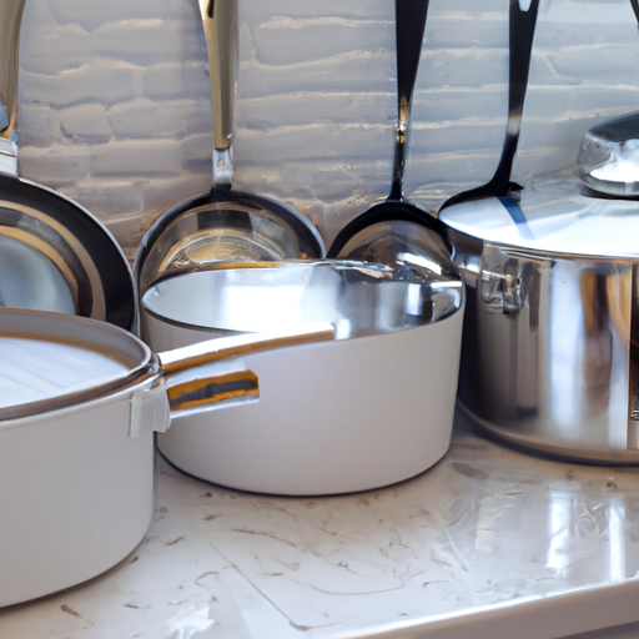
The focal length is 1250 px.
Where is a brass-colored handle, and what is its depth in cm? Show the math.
Pixel: (241, 346)
Opposite edges: (160, 362), (333, 327)
Apparent size = √((333 − 160)² + (362 − 327)²) = 177 px
Physical size ≈ 9.7 cm
Distance from the camera = focal length × physical size ÷ apparent size = 1250 × 9.7 ÷ 177 = 68.5 cm
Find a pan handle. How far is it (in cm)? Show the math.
Pixel: (231, 383)
Opposite edges: (166, 391), (331, 323)
Apparent size = √((331 − 166)² + (391 − 323)²) = 178 px
Physical size ≈ 9.7 cm
Distance from the camera = focal length × physical size ÷ apparent size = 1250 × 9.7 ÷ 178 = 68.1 cm
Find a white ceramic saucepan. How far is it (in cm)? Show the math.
Pixel: (317, 386)
Opposite edges: (142, 336), (454, 376)
Apparent size = √((454 − 142)² + (376 − 336)²) = 315 px
Physical size ≈ 20.1 cm
Distance from the camera = focal length × physical size ÷ apparent size = 1250 × 20.1 ÷ 315 = 79.8 cm
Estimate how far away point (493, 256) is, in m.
0.850
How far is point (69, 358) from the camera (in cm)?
70.4
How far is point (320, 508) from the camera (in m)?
0.791
